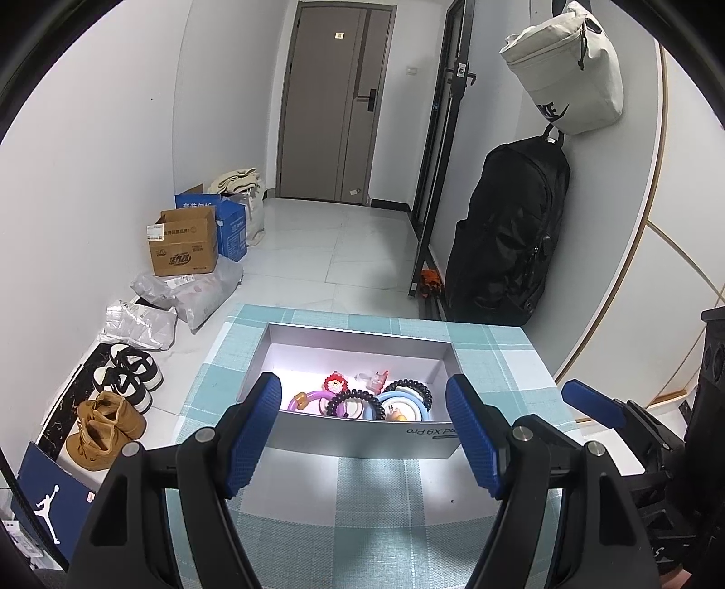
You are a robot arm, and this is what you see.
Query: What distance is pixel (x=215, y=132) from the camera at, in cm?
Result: 116.0 centimetres
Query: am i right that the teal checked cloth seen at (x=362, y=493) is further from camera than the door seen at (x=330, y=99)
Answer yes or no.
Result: no
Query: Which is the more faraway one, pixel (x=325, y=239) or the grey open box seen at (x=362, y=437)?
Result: pixel (x=325, y=239)
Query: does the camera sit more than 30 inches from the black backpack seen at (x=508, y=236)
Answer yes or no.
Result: no
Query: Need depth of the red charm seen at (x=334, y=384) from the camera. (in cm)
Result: 25.8 centimetres
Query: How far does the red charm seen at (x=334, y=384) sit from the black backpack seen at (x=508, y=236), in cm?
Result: 41.1 centimetres
